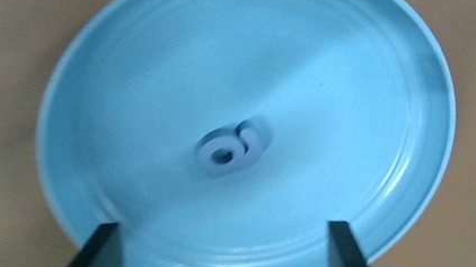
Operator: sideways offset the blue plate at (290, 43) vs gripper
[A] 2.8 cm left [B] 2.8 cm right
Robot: [B]
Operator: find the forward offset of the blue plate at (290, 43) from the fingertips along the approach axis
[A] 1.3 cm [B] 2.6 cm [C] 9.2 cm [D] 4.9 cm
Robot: [D]
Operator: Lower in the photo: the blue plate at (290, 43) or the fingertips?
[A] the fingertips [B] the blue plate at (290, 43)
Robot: [A]
